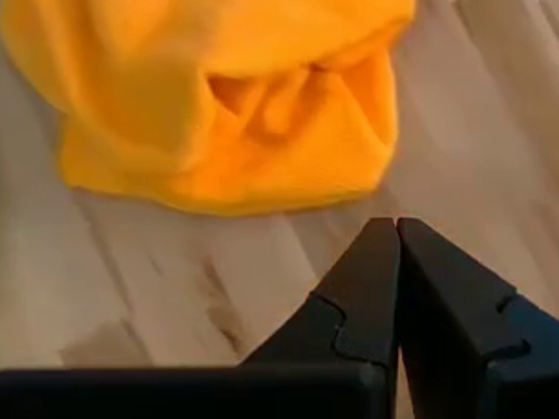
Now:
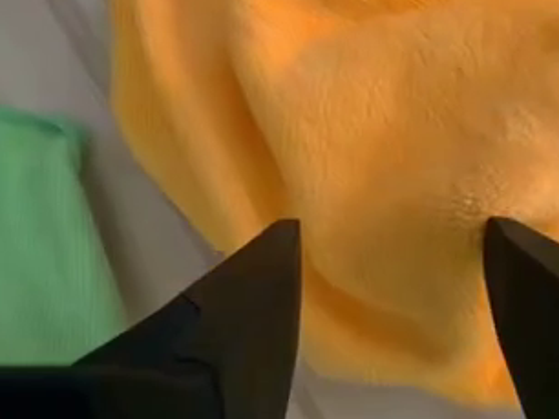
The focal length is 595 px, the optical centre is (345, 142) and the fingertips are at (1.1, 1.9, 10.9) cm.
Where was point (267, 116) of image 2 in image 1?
[98, 9]
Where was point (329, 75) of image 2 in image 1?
out of view
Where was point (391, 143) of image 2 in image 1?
[163, 27]
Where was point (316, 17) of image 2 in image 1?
out of view
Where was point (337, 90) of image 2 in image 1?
[141, 1]
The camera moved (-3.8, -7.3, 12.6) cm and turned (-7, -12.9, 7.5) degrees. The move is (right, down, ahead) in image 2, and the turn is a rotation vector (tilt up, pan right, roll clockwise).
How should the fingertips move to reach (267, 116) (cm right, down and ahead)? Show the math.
Same point in image 1: (98, 9)
Lens distortion: small
Without the rotation = (98, 9) rotated by (7, 12.9, -7.5) degrees = (220, -34)
Parallax in y = -34 - 116 = -150 px
Pixels from centre = -34 - 142 = -176 px
Depth = (focal length * move down - pixels from centre * move ahead) / parallax = (595 * (-7.3) - (-176) * 12.6) / (-150) = (-4343.5 - (-2217.6)) / (-150) = -2125.9 / (-150) = 14.2 cm
Right of the camera = (x - centre x) * depth / focal length = (267 - 345) * 14.2 / 595 = -1.9 cm
Down from the camera = (y - centre y) * depth / focal length = (116 - 142) * 14.2 / 595 = -0.6 cm
Offset = (right, down, depth) - fingertips = (-1.9, -0.6, 14.2) - (1.1, 1.9, 10.9) = (-3.0, -2.5, 3.3) cm
If I closed now, would that point be between the fingertips? no
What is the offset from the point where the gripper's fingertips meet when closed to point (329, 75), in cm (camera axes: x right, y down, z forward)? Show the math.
Same point in image 1: out of view, so can't triangulate
Depth by eye ≈ 14.2 cm
Right of the camera = (x - centre x) * depth / focal length = (329 - 345) * 14.2 / 595 = -0.4 cm
Down from the camera = (y - centre y) * depth / focal length = (75 - 142) * 14.2 / 595 = -1.6 cm
Offset = (right, down, depth) - fingertips = (-0.4, -1.6, 14.2) - (1.1, 1.9, 10.9) = (-1.5, -3.5, 3.3) cm
If I closed now, would that point be between the fingertips? no
